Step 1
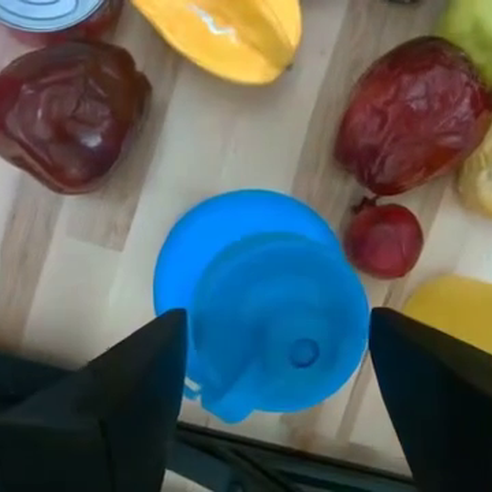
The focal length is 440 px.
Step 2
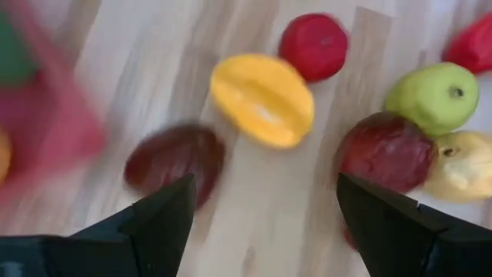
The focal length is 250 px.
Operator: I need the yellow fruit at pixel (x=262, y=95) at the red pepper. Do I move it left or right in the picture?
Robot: Right.
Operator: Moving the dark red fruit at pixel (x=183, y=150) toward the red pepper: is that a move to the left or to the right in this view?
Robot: Right.
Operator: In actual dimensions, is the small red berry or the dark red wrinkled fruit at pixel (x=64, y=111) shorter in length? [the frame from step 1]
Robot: The small red berry.
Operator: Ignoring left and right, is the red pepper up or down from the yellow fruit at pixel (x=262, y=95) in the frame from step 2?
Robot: Up.
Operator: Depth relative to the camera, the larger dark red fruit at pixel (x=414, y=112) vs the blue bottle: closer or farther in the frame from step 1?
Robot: Farther.
